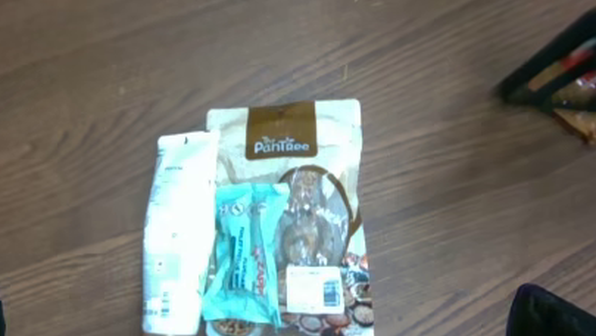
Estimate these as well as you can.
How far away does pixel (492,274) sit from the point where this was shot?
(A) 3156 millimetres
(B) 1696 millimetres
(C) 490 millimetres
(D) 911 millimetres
C
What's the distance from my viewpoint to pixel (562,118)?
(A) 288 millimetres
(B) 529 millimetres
B
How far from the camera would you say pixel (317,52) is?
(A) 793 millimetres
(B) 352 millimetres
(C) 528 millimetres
C
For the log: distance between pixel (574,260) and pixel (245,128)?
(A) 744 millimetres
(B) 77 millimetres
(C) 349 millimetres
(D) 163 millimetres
C
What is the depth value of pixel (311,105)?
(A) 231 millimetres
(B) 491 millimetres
B
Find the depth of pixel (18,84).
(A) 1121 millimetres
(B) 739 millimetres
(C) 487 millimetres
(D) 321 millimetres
C
